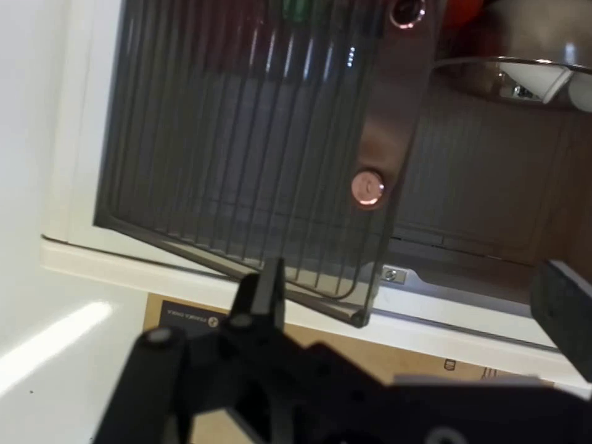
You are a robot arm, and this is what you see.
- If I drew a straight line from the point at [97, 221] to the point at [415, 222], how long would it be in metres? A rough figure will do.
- approx. 0.40 m
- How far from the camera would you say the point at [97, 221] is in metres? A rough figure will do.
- approx. 0.30 m
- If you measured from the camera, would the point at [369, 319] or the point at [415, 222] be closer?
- the point at [369, 319]
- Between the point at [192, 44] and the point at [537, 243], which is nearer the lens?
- the point at [192, 44]
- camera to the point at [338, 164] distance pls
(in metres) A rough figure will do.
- approx. 0.27 m
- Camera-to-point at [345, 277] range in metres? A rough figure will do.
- approx. 0.28 m
